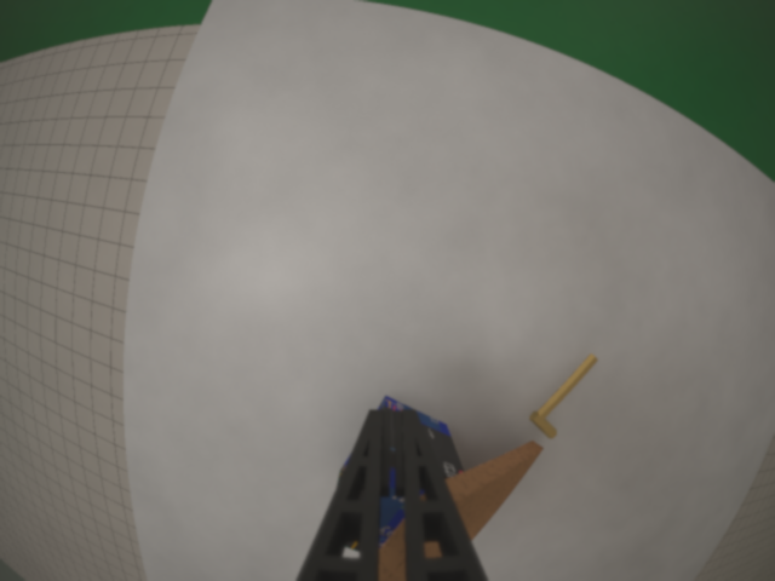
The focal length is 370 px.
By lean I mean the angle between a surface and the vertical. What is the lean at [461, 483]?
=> About 0 deg
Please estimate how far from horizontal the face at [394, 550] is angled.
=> About 42 deg
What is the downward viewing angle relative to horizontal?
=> About 85 deg
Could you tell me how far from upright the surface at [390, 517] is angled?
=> About 90 deg
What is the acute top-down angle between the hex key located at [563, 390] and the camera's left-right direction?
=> About 46 deg
